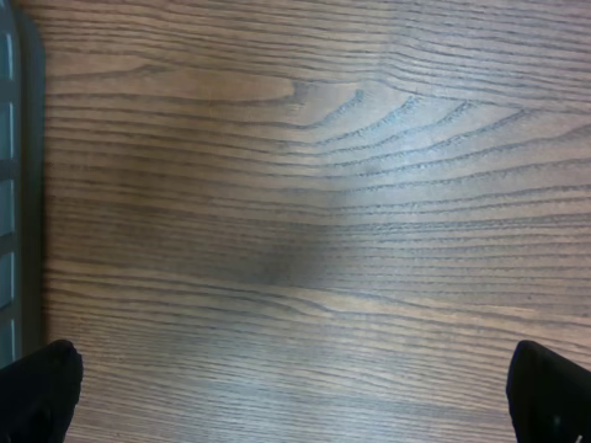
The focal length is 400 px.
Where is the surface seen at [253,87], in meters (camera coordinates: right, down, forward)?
(-0.025, -0.077, 0.230)

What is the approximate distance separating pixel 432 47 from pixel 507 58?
4.4 centimetres

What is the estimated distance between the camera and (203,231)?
24.4cm

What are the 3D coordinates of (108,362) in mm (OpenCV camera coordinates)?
(-122, 92, 258)

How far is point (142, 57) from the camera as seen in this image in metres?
0.23

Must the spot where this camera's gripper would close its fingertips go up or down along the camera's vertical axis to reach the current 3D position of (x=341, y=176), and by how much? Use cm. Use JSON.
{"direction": "up", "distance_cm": 6.1}

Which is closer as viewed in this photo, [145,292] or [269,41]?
[269,41]

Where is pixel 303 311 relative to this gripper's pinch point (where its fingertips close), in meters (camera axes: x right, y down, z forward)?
(0.007, 0.023, 0.159)

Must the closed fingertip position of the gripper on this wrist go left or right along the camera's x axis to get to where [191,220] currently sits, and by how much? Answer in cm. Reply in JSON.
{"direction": "left", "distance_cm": 6.1}

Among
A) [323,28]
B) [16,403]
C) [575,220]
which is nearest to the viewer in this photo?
[16,403]

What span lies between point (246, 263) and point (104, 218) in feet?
0.30

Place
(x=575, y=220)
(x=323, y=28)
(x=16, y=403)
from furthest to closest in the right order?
(x=575, y=220) > (x=323, y=28) > (x=16, y=403)

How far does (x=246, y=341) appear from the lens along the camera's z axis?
10.10 inches

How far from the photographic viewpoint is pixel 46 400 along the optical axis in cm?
8.1

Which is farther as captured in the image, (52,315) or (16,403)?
(52,315)

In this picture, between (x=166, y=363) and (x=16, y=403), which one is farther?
(x=166, y=363)

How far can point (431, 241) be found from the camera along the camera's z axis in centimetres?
24.7

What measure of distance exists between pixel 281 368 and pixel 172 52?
0.20 m

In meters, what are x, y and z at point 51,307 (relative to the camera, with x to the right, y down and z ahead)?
(-0.156, 0.055, 0.251)

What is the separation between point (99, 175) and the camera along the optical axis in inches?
9.35

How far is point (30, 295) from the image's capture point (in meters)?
0.23

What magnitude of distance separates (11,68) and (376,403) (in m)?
0.28

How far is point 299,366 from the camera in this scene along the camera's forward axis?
260 mm

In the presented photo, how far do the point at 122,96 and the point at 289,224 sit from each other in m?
0.12

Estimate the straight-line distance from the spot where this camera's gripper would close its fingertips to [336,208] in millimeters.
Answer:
156

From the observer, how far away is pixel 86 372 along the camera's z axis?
0.848 ft
